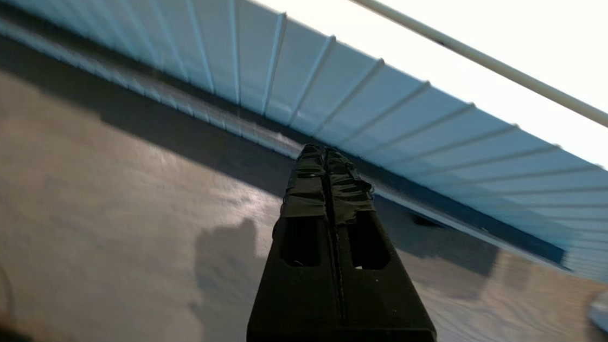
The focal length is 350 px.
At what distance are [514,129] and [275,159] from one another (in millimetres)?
418

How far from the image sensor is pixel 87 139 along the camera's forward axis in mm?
517

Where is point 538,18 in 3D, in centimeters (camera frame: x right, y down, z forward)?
(9.7, -6.4, 15.0)

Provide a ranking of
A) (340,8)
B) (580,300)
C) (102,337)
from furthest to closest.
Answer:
1. (580,300)
2. (102,337)
3. (340,8)

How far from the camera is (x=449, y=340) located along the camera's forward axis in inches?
22.34

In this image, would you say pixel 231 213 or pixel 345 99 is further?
pixel 231 213

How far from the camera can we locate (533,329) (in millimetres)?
594

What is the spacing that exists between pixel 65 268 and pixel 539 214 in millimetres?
583

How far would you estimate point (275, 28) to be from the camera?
0.15m

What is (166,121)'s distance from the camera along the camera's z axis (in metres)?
0.53

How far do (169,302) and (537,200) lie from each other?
480 millimetres

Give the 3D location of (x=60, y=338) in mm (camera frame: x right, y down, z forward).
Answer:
(-349, 240, 477)

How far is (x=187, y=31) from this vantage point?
0.608 ft

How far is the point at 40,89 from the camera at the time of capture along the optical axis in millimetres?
516

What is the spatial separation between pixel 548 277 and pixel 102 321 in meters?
0.72

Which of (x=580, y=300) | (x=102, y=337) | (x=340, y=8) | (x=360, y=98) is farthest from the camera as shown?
(x=580, y=300)

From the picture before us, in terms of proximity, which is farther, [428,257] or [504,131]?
[428,257]

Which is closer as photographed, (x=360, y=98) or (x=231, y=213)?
(x=360, y=98)

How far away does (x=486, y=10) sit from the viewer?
0.479 ft

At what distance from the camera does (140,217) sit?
1.673 feet

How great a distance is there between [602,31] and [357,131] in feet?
0.41

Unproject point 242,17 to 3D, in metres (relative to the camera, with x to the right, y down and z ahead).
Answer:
(-0.027, -0.066, 0.150)

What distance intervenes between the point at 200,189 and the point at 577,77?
1.532 feet
